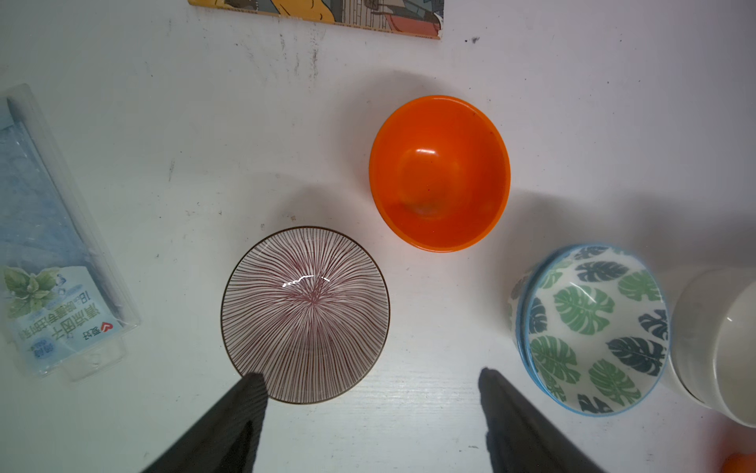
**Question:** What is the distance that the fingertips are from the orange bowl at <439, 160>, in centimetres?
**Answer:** 19.7 centimetres

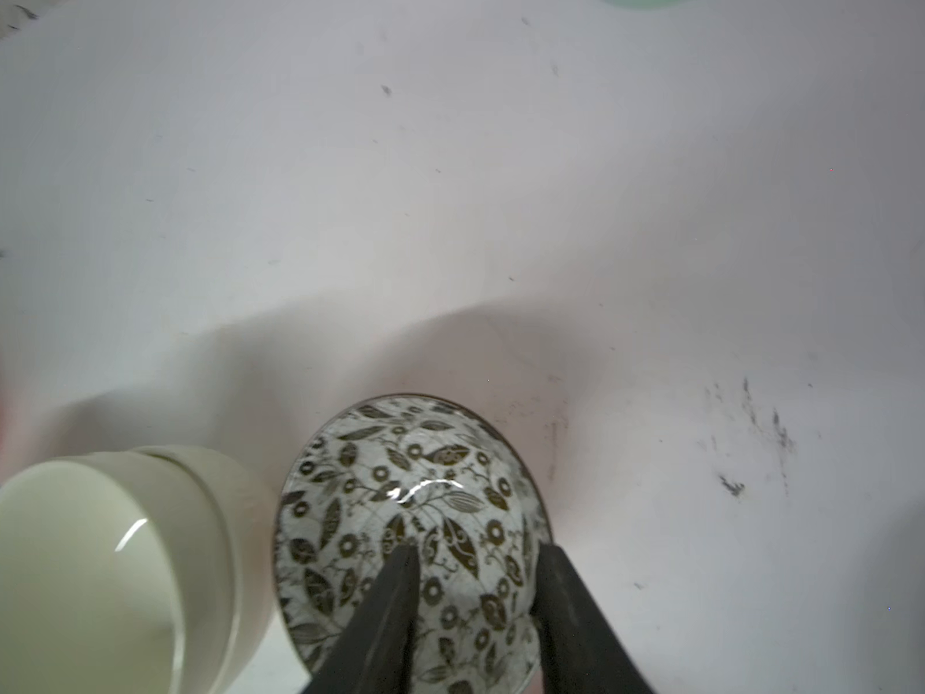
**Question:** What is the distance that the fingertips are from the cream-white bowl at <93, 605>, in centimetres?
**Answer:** 20.1 centimetres

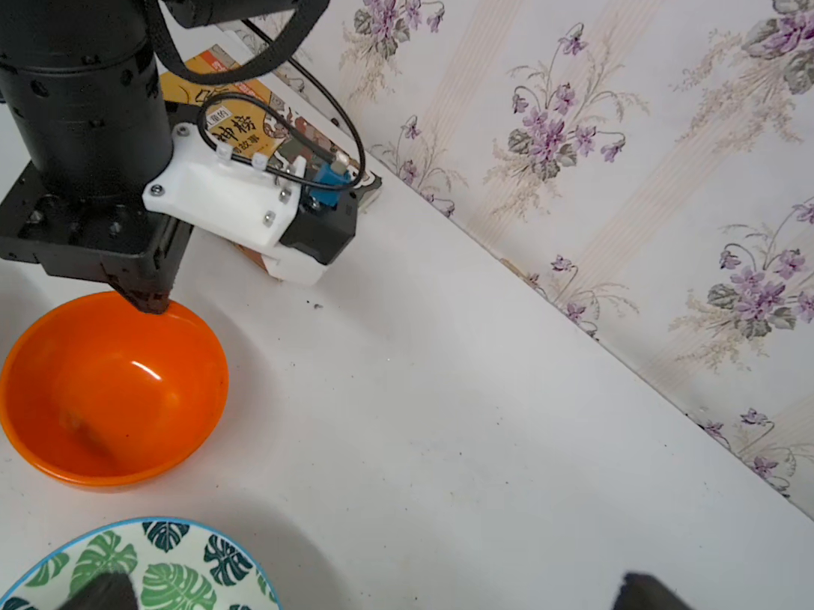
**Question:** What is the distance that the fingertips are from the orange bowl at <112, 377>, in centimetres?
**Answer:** 27.6 centimetres

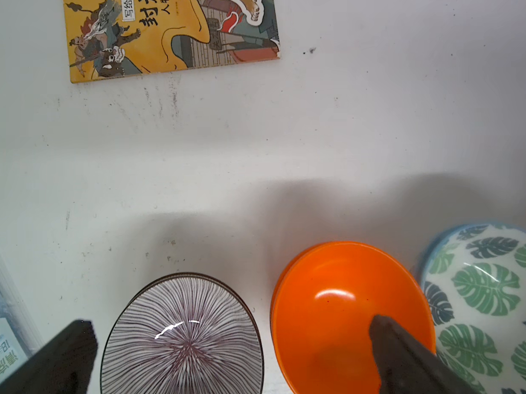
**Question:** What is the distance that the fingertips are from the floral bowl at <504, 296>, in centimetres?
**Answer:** 28.4 centimetres

